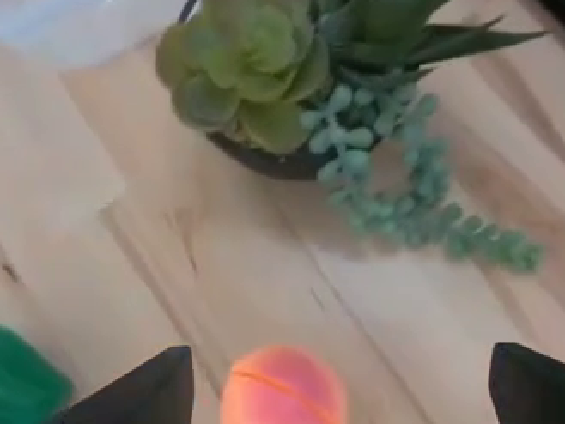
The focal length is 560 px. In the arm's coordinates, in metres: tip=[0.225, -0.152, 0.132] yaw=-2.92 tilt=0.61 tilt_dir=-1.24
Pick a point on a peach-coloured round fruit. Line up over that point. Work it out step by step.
Peach-coloured round fruit: at (282, 405)
Going straight down, the gripper lands at: (338, 387)
Gap right in the image ≈ -0.021 m
Gap up in the image ≈ -0.007 m
Image right, in the arm's axes = (cos(yaw), sin(yaw)) = (cos(-2.92), sin(-2.92)) = (-0.976, -0.220)
Image up, in the arm's axes = (-sin(yaw), cos(yaw)) = (0.220, -0.976)
Move = gap right × image right + gap up × image up = -0.021 × (-0.976, -0.220) + (-0.007) × (0.220, -0.976) = (0.019, 0.011) m
New position = tip + move = (0.225, -0.152) + (0.019, 0.011) = (0.244, -0.141) m
Length of the move = √(0.019² + 0.011²) = 0.022 m
Already lined up (within 0.02 m)? 0.022 ≥ 0.02, so no
